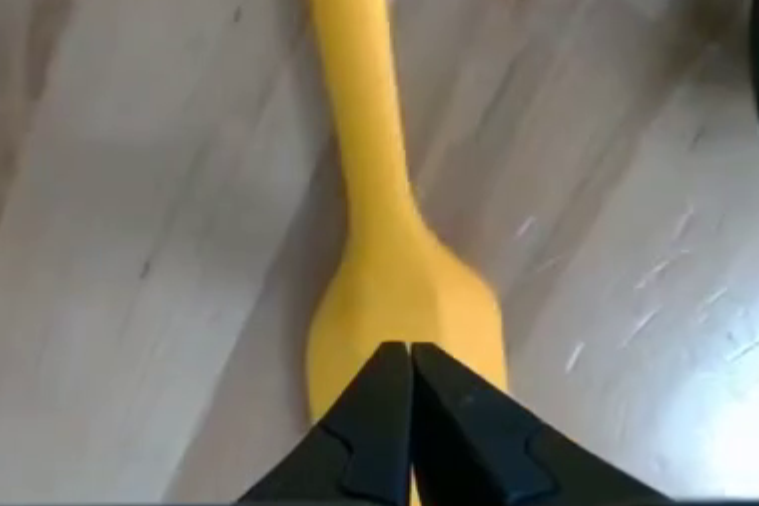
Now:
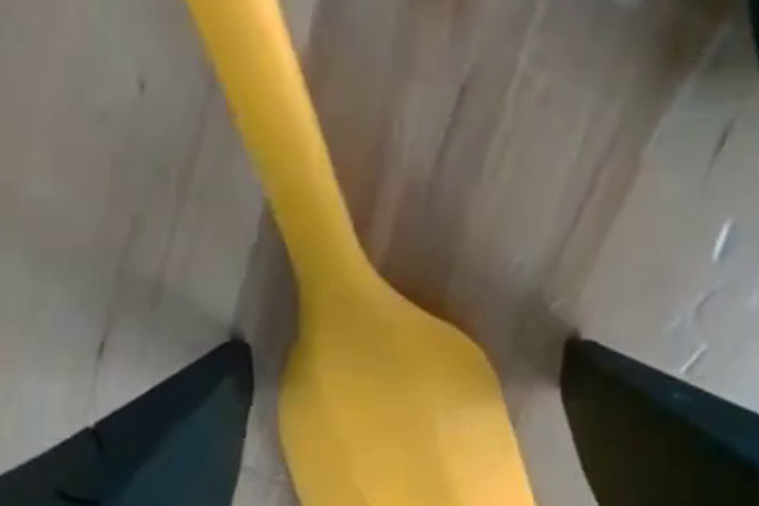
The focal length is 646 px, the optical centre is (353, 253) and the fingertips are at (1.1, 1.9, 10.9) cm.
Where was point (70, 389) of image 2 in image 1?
[108, 308]
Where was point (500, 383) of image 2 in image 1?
[502, 322]
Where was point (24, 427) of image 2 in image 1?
[51, 343]
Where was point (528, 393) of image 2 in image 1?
[524, 332]
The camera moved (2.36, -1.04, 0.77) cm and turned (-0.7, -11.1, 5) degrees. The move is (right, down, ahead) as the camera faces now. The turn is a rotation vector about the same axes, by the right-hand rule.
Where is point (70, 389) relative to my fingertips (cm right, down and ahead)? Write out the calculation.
Same point in image 1: (108, 308)
Lens distortion: small
With the camera's turn undone = (108, 308) rotated by (0.7, 11.1, -5) degrees = (248, 312)
Disparity in x = 248 − 70 = 178 px
Pixels from centre = 248 − 353 = -105 px
Depth = (focal length × move right − pixels from centre × move ahead) ÷ disparity = (646 × 2.36 − (-105) × 0.77) ÷ 178 = (1524.56 − (-80.85)) ÷ 178 = 1605.41 ÷ 178 = 9.0 cm
Right of the camera = (x − centre x) × depth ÷ focal length = (70 − 353) × 9.0 ÷ 646 = -3.9 cm
Down from the camera = (y − centre y) × depth ÷ focal length = (389 − 253) × 9.0 ÷ 646 = 1.9 cm
Offset = (right, down, depth) − fingertips = (-3.9, 1.9, 9.0) − (1.1, 1.9, 10.9) = (-5.0, 0.0, -1.9) cm
If I closed now, would that point be between the fingertips? no
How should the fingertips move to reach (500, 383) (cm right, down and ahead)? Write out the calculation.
Same point in image 1: (502, 322)
Lens distortion: small
With the camera's turn undone = (502, 322) rotated by (0.7, 11.1, -5) degrees = (647, 299)
Disparity in x = 647 − 500 = 147 px
Pixels from centre = 647 − 353 = 294 px
Depth = (focal length × move right − pixels from centre × move ahead) ÷ disparity = (646 × 2.36 − 294 × 0.77) ÷ 147 = (1524.56 − 226.38) ÷ 147 = 1298.18 ÷ 147 = 8.8 cm
Right of the camera = (x − centre x) × depth ÷ focal length = (500 − 353) × 8.8 ÷ 646 = 2.0 cm
Down from the camera = (y − centre y) × depth ÷ focal length = (383 − 253) × 8.8 ÷ 646 = 1.8 cm
Offset = (right, down, depth) − fingertips = (2.0, 1.8, 8.8) − (1.1, 1.9, 10.9) = (0.9, -0.1, -2.1) cm
If I closed now, would that point be between the fingertips? yes
